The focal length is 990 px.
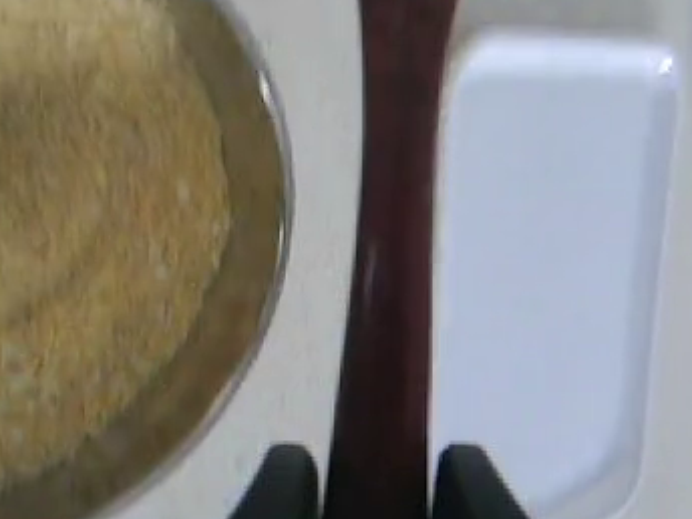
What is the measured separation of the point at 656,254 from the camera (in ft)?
1.654

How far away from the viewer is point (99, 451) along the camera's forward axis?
22.6 cm

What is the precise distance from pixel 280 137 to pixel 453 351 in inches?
7.45

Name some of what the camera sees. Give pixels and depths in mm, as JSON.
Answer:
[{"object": "flat white rectangular tray", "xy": [546, 278], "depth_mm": 438}, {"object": "small dark reddish-brown wooden spoon", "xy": [395, 214], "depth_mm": 105}, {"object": "round shiny steel bowl", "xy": [270, 214], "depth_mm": 234}]

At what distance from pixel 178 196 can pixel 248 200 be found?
16 mm

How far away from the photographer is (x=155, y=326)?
0.234 metres

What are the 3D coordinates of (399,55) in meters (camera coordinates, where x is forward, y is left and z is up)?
(0.105, -0.006, 0.022)

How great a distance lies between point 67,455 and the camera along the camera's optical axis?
22.2 centimetres

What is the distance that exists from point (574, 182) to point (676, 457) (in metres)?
0.225

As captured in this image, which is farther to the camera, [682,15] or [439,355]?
[682,15]

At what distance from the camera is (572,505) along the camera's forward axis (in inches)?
19.14

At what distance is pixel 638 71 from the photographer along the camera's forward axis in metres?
0.465

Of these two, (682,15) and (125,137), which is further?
(682,15)

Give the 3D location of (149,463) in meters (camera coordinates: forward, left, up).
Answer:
(0.224, 0.044, -0.046)

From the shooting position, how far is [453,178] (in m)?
0.376

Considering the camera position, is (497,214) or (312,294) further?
(497,214)

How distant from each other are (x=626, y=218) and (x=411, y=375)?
0.402 metres

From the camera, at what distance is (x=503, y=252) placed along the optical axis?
1.343ft
